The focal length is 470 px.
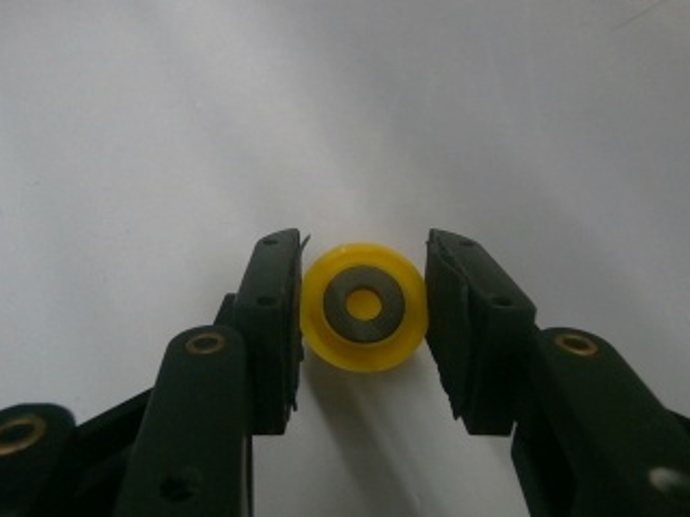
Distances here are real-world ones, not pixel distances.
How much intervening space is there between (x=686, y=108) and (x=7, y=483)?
7.48 inches

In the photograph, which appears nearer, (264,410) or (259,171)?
(264,410)

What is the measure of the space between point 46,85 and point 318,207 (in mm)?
102

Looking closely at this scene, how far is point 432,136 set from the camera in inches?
5.71

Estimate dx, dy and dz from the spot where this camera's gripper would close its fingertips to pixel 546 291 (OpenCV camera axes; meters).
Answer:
(0.049, 0.000, 0.014)

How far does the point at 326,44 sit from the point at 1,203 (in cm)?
11.4

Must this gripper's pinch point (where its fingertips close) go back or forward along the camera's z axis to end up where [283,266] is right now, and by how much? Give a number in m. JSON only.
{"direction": "back", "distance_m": 0.024}

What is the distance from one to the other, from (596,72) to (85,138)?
165 mm

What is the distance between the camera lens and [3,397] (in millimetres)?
111

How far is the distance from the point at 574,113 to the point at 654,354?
0.249 ft

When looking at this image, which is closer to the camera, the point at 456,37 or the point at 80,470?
the point at 80,470

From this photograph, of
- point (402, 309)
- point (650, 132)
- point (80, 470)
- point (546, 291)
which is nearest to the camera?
point (80, 470)

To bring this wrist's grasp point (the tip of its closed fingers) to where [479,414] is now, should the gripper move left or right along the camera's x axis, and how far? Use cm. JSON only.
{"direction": "right", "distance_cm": 1.8}

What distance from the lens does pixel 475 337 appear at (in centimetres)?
7.7

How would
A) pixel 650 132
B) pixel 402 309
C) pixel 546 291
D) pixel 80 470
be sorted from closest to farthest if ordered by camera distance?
pixel 80 470
pixel 402 309
pixel 546 291
pixel 650 132

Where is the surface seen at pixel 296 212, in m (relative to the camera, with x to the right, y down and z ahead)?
(-0.014, -0.013, 0.134)

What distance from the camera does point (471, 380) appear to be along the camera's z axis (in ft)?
0.259

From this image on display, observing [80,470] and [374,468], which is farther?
[374,468]

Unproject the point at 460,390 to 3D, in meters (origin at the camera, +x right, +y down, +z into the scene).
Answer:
(0.020, 0.023, 0.082)

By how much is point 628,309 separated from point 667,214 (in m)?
0.033

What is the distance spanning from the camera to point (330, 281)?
0.321 ft

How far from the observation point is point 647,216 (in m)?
0.136

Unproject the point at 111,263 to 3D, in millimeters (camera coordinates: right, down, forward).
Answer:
(-65, 1, 126)

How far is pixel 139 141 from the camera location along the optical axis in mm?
142

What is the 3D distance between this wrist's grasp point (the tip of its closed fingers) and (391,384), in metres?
0.025

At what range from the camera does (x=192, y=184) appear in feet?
0.448

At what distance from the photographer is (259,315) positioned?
7.4 centimetres
